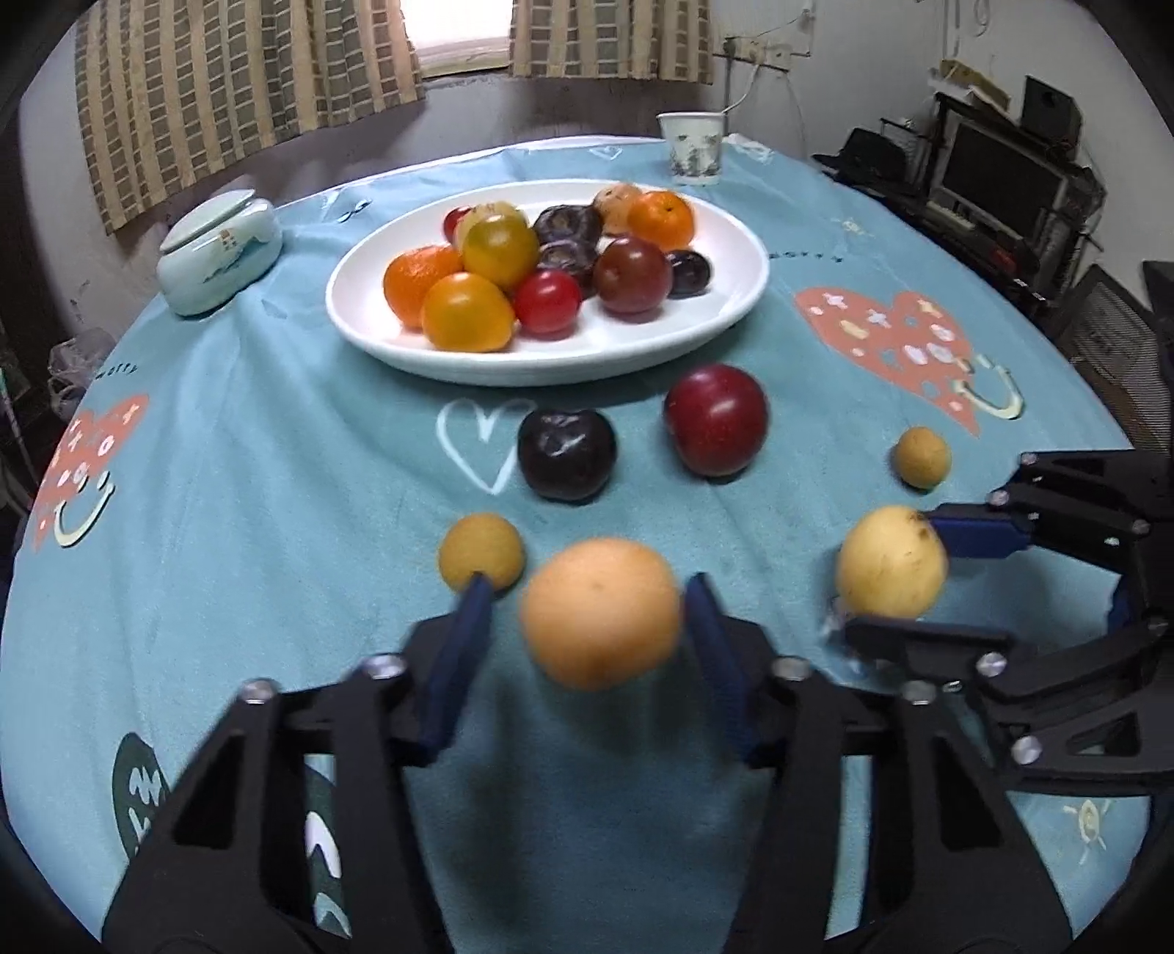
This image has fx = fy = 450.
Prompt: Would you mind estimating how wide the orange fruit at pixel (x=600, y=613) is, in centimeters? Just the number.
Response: 4.3

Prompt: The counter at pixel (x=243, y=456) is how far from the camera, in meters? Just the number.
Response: 0.171

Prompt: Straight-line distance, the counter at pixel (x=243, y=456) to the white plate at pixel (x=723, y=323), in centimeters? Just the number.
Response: 22.8

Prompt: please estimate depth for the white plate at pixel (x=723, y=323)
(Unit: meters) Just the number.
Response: 0.173

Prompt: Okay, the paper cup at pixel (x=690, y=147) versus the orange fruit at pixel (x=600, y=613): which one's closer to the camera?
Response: orange fruit

